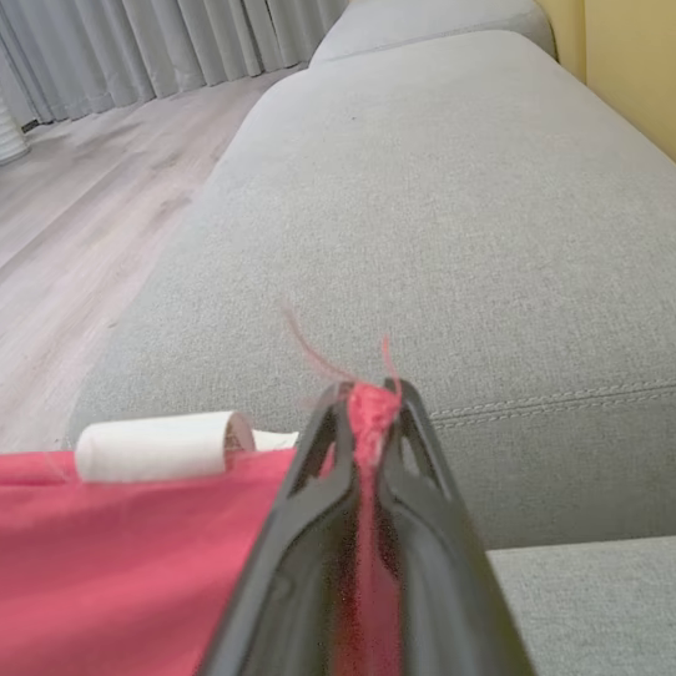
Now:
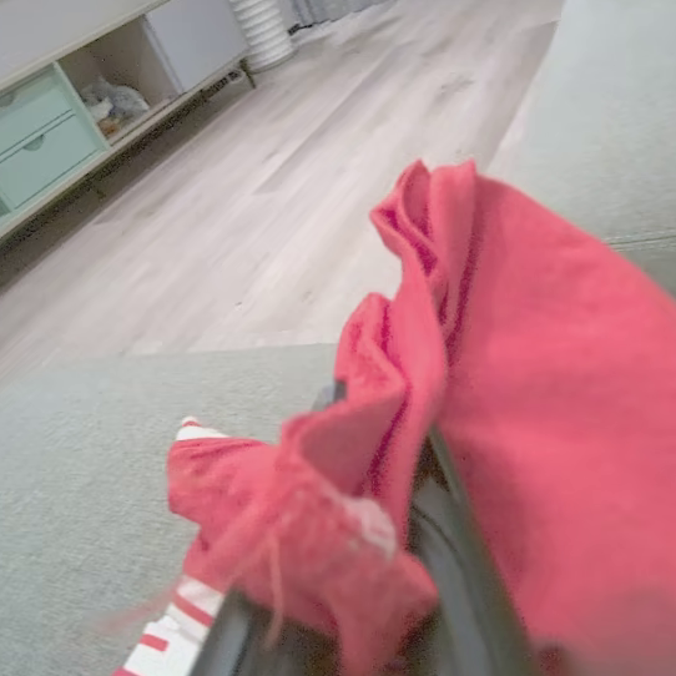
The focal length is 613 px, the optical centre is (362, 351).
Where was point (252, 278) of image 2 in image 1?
out of view
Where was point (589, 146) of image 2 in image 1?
[137, 353]
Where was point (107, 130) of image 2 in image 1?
out of view
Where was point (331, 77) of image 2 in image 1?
[59, 183]
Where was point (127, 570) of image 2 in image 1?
out of view
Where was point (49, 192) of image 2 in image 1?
out of view
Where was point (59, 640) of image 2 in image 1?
out of view
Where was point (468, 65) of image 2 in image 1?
[191, 182]
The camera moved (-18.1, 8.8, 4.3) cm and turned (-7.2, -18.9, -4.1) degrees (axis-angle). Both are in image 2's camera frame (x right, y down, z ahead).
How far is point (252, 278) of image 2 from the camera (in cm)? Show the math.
Match in image 1: out of view, so can't triangulate
Estimated depth: about 132.2 cm
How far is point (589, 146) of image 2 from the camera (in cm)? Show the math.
Match in image 1: (137, 353)
Lens distortion: small
With the camera's turn undone = (137, 353) rotated by (7.2, 18.9, 4.1) degrees = (351, 269)
Parallax in x = 351 - 589 = -238 px
Pixels from centre = 351 - 362 = -11 px
Depth = (focal length * move right - pixels from centre * move ahead) / parallax = (613 * (-18.1) - (-11) * 4.3) / (-238) = (-11095.3 - (-47.3)) / (-238) = -11048 / (-238) = 46.4 cm
